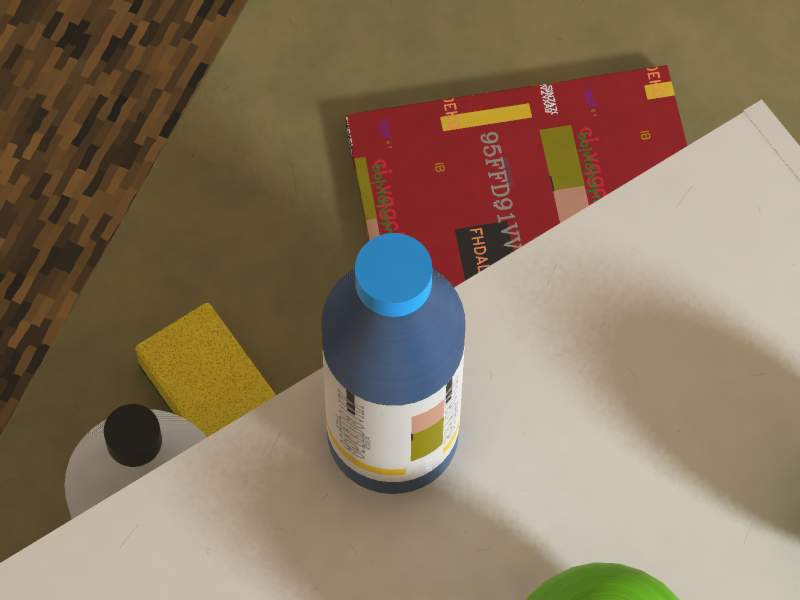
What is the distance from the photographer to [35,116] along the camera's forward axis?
268.8 centimetres

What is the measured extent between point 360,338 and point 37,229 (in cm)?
156.9

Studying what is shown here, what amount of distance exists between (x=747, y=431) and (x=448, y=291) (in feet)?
0.619

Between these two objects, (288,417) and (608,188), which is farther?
(608,188)

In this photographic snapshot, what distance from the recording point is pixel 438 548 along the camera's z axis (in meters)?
1.216

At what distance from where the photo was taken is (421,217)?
1866 millimetres

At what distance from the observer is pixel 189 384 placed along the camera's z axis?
5.906 ft

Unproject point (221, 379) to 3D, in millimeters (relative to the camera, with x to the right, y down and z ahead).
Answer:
(-115, 51, 1802)

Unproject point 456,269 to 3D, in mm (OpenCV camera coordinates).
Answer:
(37, -20, 1851)

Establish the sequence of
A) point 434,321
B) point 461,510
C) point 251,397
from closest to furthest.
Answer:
point 434,321 < point 461,510 < point 251,397

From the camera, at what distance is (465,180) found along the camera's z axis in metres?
1.878

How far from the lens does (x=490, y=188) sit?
1.875 metres

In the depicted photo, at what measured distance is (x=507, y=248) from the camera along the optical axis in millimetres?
1857

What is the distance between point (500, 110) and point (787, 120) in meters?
0.199

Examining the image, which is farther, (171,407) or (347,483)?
(171,407)

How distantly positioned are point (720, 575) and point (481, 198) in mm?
692

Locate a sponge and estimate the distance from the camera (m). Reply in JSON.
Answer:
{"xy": [202, 371], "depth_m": 1.804}

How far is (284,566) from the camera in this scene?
121.2 centimetres
